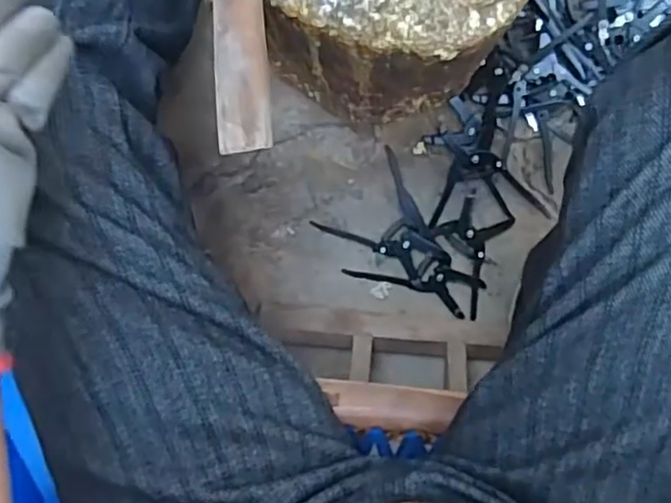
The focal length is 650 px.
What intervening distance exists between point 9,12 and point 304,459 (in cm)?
29.0

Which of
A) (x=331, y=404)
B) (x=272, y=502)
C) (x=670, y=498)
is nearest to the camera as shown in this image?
(x=670, y=498)

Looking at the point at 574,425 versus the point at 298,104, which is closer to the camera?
the point at 574,425

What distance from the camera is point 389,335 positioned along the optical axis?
68.4 cm

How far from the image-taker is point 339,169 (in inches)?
27.30

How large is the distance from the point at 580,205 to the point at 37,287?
1.020ft

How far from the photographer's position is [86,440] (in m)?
0.399

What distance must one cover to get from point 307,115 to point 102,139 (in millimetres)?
302

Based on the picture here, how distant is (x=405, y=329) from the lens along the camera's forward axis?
69.0 centimetres

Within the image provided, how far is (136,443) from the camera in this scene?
397 millimetres

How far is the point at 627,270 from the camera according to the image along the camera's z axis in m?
0.328

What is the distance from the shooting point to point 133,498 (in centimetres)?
39.9

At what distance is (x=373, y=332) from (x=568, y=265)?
13.87 inches

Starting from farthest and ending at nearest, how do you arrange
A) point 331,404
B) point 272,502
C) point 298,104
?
point 298,104, point 331,404, point 272,502

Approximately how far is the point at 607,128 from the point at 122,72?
31.5cm

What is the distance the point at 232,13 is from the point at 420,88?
217 millimetres

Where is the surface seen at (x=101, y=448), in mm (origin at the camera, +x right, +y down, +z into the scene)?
(-130, 109, 397)

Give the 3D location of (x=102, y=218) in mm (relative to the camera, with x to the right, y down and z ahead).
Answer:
(-134, -22, 395)

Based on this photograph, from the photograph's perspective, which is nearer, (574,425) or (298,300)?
(574,425)

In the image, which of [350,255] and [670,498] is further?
[350,255]

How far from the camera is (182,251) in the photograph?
1.398 ft

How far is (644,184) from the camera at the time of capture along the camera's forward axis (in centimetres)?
31.0

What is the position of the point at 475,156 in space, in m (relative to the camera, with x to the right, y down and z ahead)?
(0.149, -0.101, 0.660)
